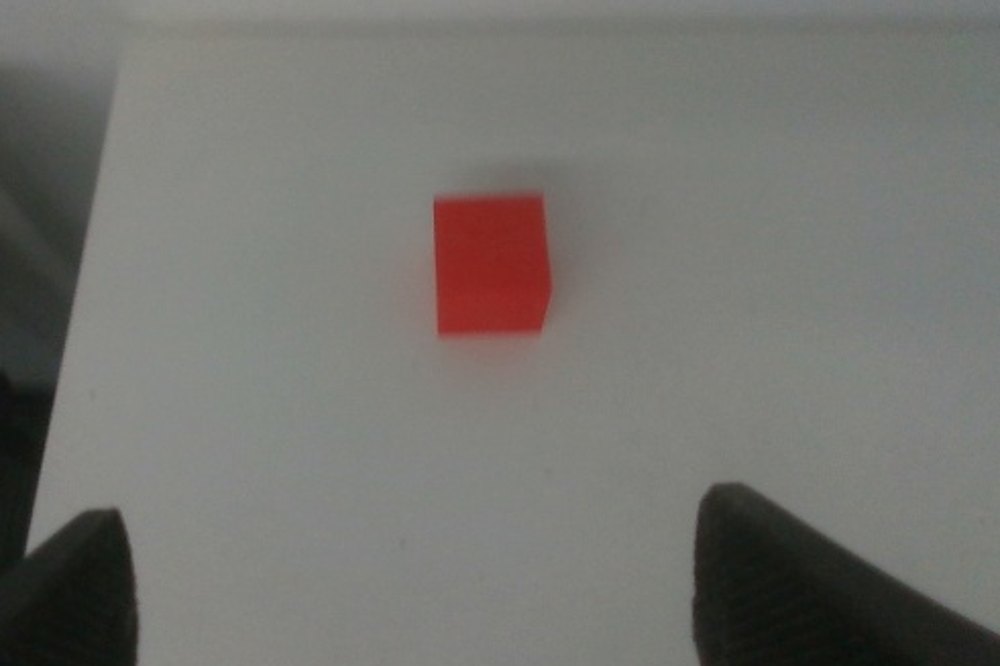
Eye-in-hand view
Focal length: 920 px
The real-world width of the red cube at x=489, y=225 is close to 5.0 centimetres.
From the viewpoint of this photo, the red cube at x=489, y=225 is 42.0 centimetres away.
